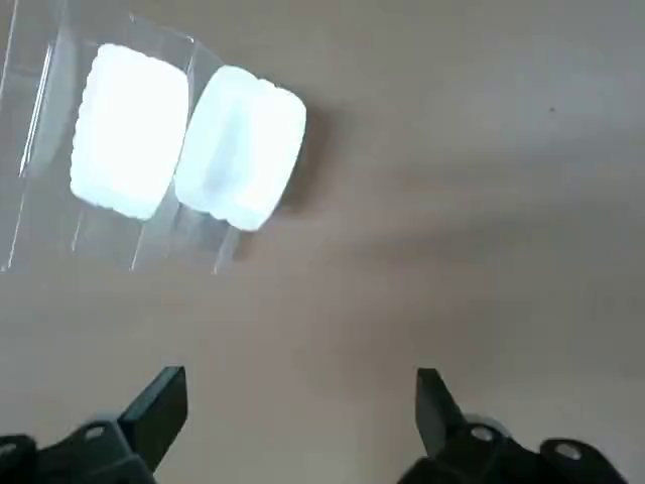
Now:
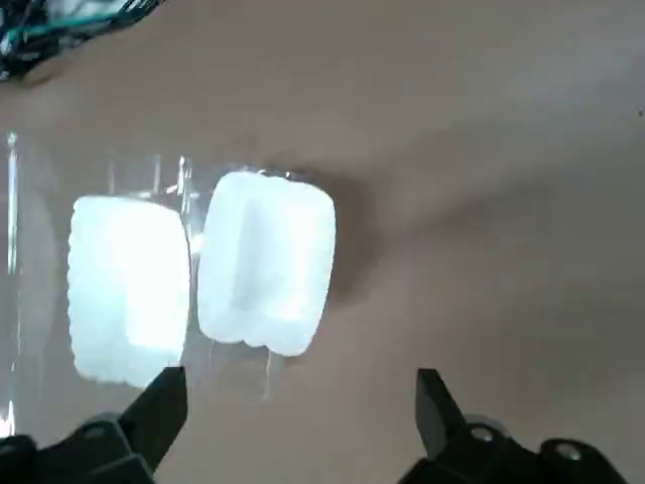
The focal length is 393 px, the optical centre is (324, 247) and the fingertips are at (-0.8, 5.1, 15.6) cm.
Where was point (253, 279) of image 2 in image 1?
[223, 168]
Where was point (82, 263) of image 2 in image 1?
[94, 102]
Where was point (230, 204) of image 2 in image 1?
[220, 96]
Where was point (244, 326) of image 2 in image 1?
[211, 202]
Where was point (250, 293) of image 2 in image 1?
[219, 179]
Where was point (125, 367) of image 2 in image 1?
[111, 200]
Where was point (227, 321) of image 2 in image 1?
[198, 194]
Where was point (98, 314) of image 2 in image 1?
[96, 154]
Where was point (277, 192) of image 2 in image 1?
[262, 95]
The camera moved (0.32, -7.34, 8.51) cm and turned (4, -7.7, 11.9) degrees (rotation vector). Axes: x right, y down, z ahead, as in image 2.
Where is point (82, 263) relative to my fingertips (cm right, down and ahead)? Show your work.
In image 1: (94, 102)
Lens distortion: small
With the camera's turn undone = (94, 102) rotated by (-4, 7.7, -11.9) degrees = (144, 182)
Shift in y = 182 - 263 = -81 px
Pixels from centre = 182 - 247 = -65 px
Depth = (focal length · move down - pixels from centre · move ahead) / shift = (393 · (-7.34) - (-65) · 8.51) / (-81) = (-2884.62 - (-553.15)) / (-81) = -2331.47 / (-81) = 28.8 cm
Right of the camera ≈ -18.0 cm
Down from the camera ≈ 1.2 cm
Offset = (right, down, depth) - fingertips = (-18.0, 1.2, 28.8) - (-0.8, 5.1, 15.6) = (-17.2, -3.9, 13.2) cm
Between the fingers? no
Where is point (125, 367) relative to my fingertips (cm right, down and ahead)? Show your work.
In image 1: (111, 200)
Lens distortion: small
With the camera's turn undone = (111, 200) rotated by (-4, 7.7, -11.9) degrees = (173, 266)
Shift in y = 266 - 367 = -101 px
Pixels from centre = 266 - 247 = 19 px
Depth = (focal length · move down - pixels from centre · move ahead) / shift = (393 · (-7.34) - 19 · 8.51) / (-101) = (-2884.62 - 161.69) / (-101) = -3046.31 / (-101) = 30.2 cm
Right of the camera ≈ -15.5 cm
Down from the camera ≈ 9.3 cm
Offset = (right, down, depth) - fingertips = (-15.5, 9.3, 30.2) - (-0.8, 5.1, 15.6) = (-14.7, 4.2, 14.6) cm
Between the fingers? no
